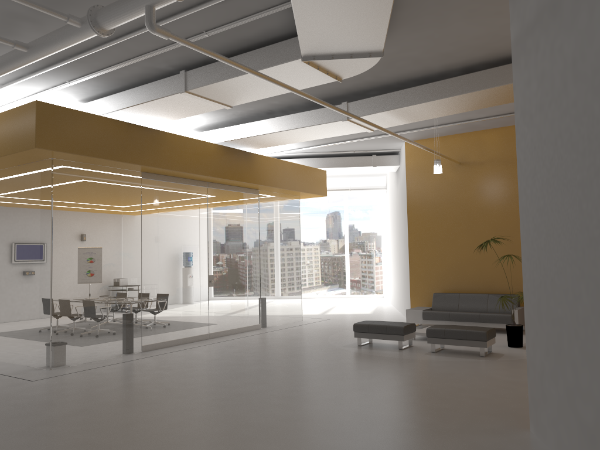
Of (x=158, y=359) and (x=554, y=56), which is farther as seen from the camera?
(x=158, y=359)

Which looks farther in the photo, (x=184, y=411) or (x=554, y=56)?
(x=184, y=411)

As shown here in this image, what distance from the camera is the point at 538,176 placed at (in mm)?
4403

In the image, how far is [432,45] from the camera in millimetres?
7143

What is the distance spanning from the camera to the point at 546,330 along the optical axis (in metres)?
4.31

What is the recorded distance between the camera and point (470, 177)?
12125mm

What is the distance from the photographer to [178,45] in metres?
6.87

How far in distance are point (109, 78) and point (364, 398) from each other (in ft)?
20.0

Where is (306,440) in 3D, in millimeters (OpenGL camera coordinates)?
(60, -1925, -4632)

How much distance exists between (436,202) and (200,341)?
21.0 feet

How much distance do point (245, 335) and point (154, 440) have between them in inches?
255

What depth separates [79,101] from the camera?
363 inches

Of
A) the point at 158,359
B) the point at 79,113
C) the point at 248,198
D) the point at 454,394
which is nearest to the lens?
the point at 454,394

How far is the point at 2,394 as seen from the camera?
6552mm

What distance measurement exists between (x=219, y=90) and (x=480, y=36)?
12.1ft

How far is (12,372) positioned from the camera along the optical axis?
7.82m

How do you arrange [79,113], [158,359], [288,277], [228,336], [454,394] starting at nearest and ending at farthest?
1. [454,394]
2. [79,113]
3. [158,359]
4. [228,336]
5. [288,277]

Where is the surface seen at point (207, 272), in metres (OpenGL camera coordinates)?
(-1.94, -0.98, -10.84)

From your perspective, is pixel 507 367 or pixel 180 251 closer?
pixel 507 367

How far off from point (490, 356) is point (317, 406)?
12.7 ft

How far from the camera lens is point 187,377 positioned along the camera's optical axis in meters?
7.25

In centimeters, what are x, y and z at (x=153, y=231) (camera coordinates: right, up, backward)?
(-274, -13, -975)

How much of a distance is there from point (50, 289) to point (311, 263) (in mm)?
13836
